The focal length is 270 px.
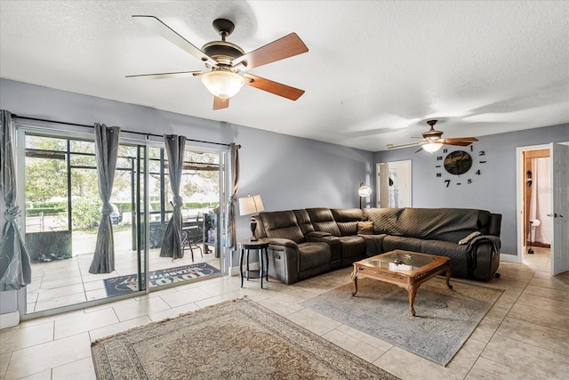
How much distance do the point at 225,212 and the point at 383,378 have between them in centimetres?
328

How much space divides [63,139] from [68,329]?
215 centimetres

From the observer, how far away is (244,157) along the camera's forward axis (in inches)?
186

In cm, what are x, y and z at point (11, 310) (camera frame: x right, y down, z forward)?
(-287, 126, 282)

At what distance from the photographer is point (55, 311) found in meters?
3.08

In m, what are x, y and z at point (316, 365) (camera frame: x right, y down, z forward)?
(0.25, 1.36, 2.10)

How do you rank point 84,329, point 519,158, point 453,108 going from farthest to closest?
1. point 519,158
2. point 453,108
3. point 84,329

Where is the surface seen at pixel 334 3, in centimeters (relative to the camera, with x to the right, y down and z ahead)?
(32, -119, 171)

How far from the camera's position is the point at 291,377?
197 centimetres

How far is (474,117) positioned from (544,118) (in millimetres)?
1183

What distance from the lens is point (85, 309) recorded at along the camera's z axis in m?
3.20

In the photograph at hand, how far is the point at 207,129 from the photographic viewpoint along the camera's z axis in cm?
431

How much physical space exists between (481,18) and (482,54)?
60 cm

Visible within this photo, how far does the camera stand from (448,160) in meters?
6.03

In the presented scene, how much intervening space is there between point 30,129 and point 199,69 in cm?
210

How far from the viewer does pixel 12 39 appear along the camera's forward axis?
6.93 feet

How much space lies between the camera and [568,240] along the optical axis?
4.55 m

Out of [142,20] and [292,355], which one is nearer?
[142,20]

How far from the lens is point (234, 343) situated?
243 cm

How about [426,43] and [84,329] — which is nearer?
[426,43]

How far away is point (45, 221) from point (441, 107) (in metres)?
5.23

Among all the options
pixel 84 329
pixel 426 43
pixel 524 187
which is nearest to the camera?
pixel 426 43

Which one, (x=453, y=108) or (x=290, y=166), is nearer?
(x=453, y=108)
